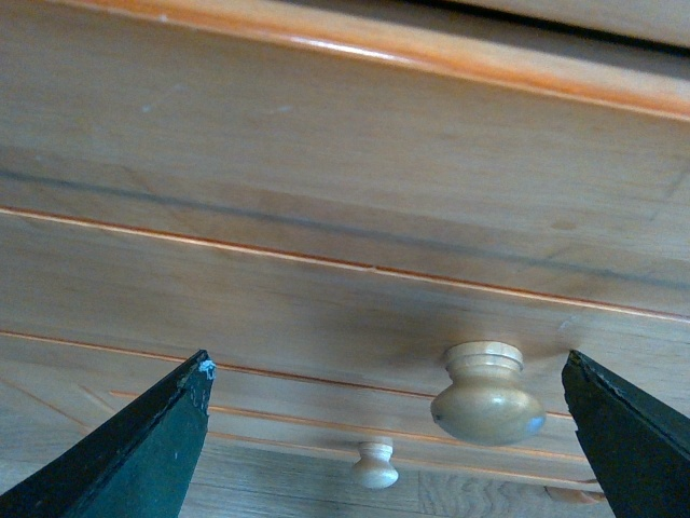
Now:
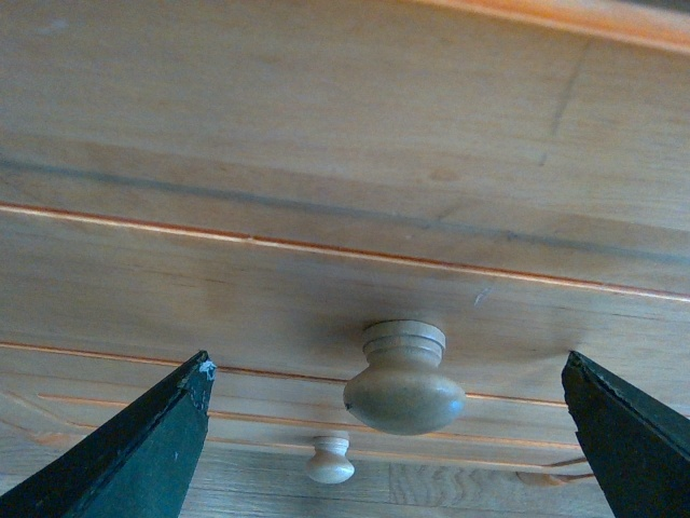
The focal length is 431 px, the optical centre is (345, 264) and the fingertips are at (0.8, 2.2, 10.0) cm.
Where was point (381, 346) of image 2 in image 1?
[466, 364]
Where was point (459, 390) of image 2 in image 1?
[541, 407]
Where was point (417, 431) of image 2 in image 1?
[498, 444]
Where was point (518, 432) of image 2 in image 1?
[561, 446]
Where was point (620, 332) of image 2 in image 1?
[688, 359]
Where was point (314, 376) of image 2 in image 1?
[384, 387]
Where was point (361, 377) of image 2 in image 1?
[450, 391]
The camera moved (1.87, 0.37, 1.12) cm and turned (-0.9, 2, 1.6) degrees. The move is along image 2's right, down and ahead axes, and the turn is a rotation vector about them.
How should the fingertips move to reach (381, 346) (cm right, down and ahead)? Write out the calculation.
In image 1: (466, 364)
Lens distortion: small
Corrected for the turn = (466, 364) rotated by (0.9, -2, -1.6) degrees = (452, 353)
Parallax in x = 452 - 381 = 71 px
Pixels from centre = 452 - 345 = 107 px
Depth = (focal length * move right - pixels from centre * move ahead) / parallax = (431 * 1.87 - 107 * 1.12) / 71 = (805.97 - 119.84) / 71 = 686.13 / 71 = 9.7 cm
Right of the camera = (x - centre x) * depth / focal length = (381 - 345) * 9.7 / 431 = 0.8 cm
Down from the camera = (y - centre y) * depth / focal length = (346 - 264) * 9.7 / 431 = 1.8 cm
From the fingertips = (right, down, depth) - fingertips = (0.8, 1.8, 9.7) - (0.8, 2.2, 10.0) = (0.0, -0.4, -0.3) cm
Between the fingers? yes
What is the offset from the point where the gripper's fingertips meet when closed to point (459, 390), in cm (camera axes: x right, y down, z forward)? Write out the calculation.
In image 1: (541, 407)
Lens distortion: small
Corrected for the turn = (541, 407) rotated by (0.9, -2, -1.6) degrees = (526, 392)
Parallax in x = 526 - 459 = 67 px
Pixels from centre = 526 - 345 = 181 px
Depth = (focal length * move right - pixels from centre * move ahead) / parallax = (431 * 1.87 - 181 * 1.12) / 67 = (805.97 - 202.72) / 67 = 603.25 / 67 = 9.0 cm
Right of the camera = (x - centre x) * depth / focal length = (459 - 345) * 9.0 / 431 = 2.4 cm
Down from the camera = (y - centre y) * depth / focal length = (390 - 264) * 9.0 / 431 = 2.6 cm
From the fingertips = (right, down, depth) - fingertips = (2.4, 2.6, 9.0) - (0.8, 2.2, 10.0) = (1.6, 0.4, -1.0) cm
Between the fingers? yes
